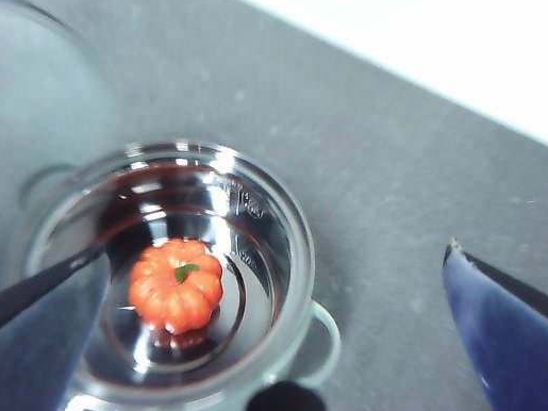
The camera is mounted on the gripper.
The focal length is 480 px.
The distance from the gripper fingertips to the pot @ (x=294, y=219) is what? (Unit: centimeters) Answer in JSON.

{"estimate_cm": 28.5}

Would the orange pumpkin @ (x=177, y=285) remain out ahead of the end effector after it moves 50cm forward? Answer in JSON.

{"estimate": false}

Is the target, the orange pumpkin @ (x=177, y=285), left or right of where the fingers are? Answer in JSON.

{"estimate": "left"}

